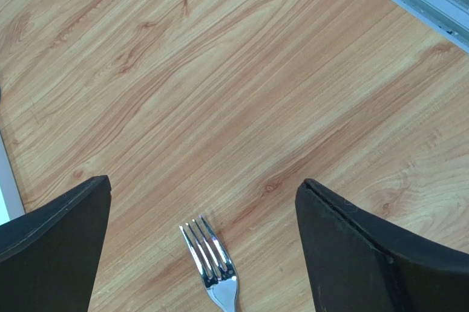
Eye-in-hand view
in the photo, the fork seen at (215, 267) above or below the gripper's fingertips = below
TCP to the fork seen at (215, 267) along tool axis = 17 millimetres
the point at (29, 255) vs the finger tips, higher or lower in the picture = lower
